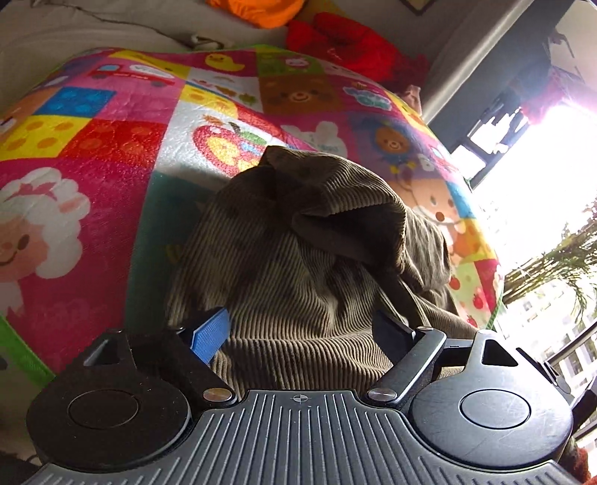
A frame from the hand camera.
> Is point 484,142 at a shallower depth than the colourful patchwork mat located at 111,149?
Nope
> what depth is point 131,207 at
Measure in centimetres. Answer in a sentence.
From the viewpoint of this photo, point 131,207 is 16.9 centimetres away.
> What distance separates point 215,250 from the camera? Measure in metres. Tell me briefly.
Point 215,250 lies at roughly 0.173 metres from the camera.
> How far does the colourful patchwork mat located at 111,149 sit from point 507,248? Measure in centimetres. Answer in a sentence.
The actual distance between point 507,248 and the colourful patchwork mat located at 111,149 is close to 273.8 centimetres.
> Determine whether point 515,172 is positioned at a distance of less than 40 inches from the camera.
Nope
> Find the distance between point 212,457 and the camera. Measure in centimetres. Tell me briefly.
Looking through the camera, point 212,457 is about 4.1 centimetres away.
